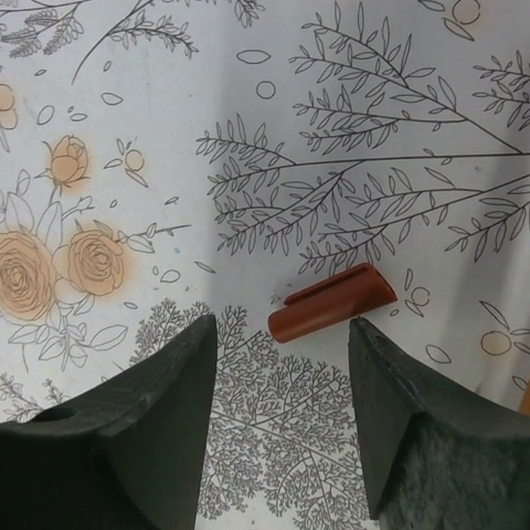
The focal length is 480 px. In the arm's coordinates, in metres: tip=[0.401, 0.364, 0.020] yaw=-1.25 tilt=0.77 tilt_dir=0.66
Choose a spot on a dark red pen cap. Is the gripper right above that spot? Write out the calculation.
Dark red pen cap: at (331, 303)
Going straight down, the gripper lands at: (289, 319)
Error right in the picture ≈ 0.014 m
Error up in the picture ≈ 0.007 m
Picture right, in the arm's axes = (cos(yaw), sin(yaw)) = (cos(-1.25), sin(-1.25)) = (0.315, -0.949)
Picture up, in the arm's axes = (-sin(yaw), cos(yaw)) = (0.949, 0.315)
Move = error right × picture right + error up × picture up = 0.014 × (0.315, -0.949) + 0.007 × (0.949, 0.315) = (0.011, -0.011) m
Target = tip + move = (0.401, 0.364) + (0.011, -0.011) = (0.412, 0.353) m
Length of the move = √(0.011² + (-0.011)²) = 0.016 m
Lined up (within 0.02 m)? 0.016 < 0.02, so yes
